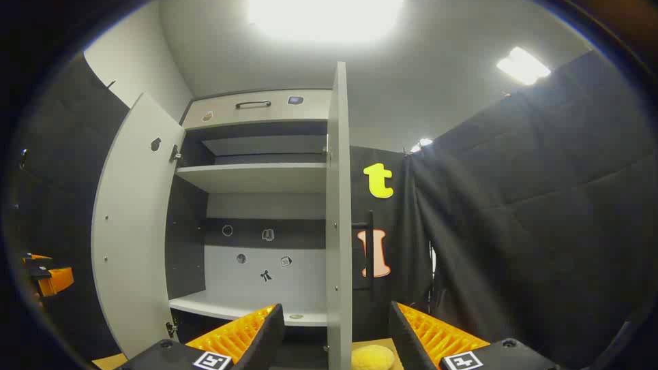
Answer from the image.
Operator: Hey, which is nearer the camera, the spot at <294, 264> or the spot at <357, 217>?
Robot: the spot at <294, 264>
Operator: Has the shoe cabinet @ <256, 175> got more than 40 cm of space between it and the camera? (yes/no)
Robot: yes
Operator: Does the spot at <176, 312> fall at a range of less than 30 cm from the camera? (yes/no)
Robot: no
